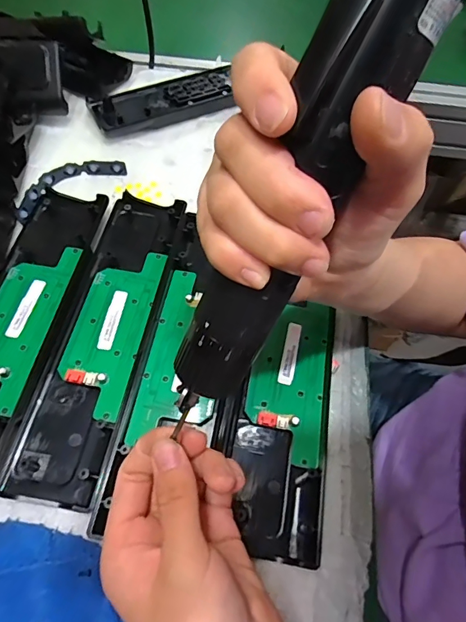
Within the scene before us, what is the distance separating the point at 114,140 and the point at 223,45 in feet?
3.108

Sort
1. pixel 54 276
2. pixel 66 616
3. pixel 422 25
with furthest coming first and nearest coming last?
1. pixel 54 276
2. pixel 66 616
3. pixel 422 25

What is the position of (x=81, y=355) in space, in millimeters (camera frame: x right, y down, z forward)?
(-112, 30, 331)

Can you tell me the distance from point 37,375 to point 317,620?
242 mm

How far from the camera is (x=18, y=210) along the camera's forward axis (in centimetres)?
38.8

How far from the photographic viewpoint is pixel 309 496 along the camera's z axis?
29.8 centimetres

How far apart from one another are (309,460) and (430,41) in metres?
0.253

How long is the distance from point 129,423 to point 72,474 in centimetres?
4.8

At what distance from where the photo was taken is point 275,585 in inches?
10.85

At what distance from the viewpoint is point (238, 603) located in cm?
20.2

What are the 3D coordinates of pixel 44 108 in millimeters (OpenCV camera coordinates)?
(-190, -206, 423)

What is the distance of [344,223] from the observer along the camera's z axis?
0.169 metres

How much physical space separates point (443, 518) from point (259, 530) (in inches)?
6.98

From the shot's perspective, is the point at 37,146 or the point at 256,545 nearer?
the point at 256,545

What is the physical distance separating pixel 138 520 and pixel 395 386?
37.1 centimetres

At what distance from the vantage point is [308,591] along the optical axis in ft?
0.908

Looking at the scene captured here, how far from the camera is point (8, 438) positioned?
12.17 inches

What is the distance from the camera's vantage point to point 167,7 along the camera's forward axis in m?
1.103

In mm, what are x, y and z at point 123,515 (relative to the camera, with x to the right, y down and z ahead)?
(-54, 100, 231)

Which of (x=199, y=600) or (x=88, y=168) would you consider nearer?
(x=199, y=600)

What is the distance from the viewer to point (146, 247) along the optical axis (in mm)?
374

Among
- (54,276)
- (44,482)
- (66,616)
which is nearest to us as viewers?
(66,616)

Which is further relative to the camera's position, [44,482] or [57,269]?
[57,269]
